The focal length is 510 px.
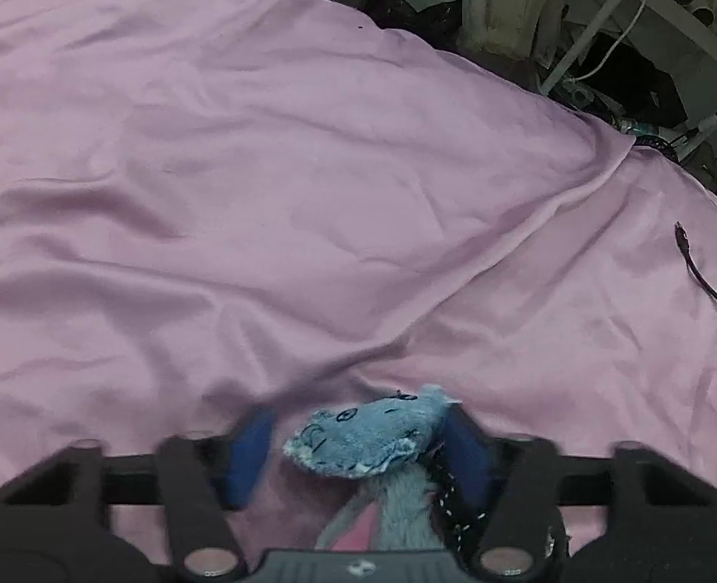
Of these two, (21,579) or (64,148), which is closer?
(21,579)

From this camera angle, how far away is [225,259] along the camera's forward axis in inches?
8.17

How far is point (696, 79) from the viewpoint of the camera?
0.691 metres

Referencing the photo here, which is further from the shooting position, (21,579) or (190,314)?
(190,314)

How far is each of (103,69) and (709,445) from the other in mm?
423

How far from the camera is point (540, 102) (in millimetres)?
331

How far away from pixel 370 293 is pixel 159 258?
9.1 centimetres

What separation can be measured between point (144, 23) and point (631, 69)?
0.756 meters

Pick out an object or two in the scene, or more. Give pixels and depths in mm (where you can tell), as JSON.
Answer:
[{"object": "purple bed sheet", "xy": [228, 146], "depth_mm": 230}, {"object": "blue-grey plush toy", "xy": [358, 438], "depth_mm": 142}, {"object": "dark cable", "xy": [683, 240]}]

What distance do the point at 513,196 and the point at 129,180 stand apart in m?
0.202

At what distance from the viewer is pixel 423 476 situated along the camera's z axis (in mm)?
141

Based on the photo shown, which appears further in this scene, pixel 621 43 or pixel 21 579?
pixel 621 43

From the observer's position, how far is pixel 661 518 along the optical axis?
2.41 inches

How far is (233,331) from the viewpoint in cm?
18.1

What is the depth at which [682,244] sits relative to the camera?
32.2 cm

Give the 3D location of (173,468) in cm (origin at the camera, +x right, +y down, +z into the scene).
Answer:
(-3.4, 3.2, 8.4)

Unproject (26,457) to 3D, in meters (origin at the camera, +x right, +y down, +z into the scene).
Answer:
(-0.123, 0.061, 0.150)

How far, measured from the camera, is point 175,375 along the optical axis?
17.6cm
